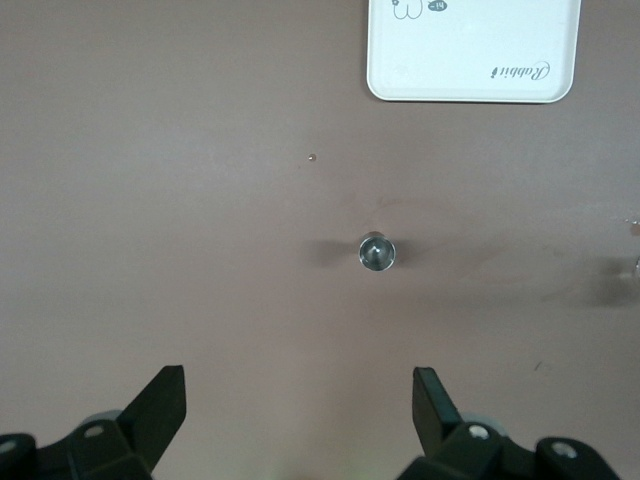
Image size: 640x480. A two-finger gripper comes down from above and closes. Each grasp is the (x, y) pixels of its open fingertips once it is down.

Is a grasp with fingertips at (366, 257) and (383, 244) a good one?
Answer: No

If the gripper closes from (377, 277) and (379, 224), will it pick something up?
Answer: Yes

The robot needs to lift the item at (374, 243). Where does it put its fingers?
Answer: [[354, 264], [394, 237]]

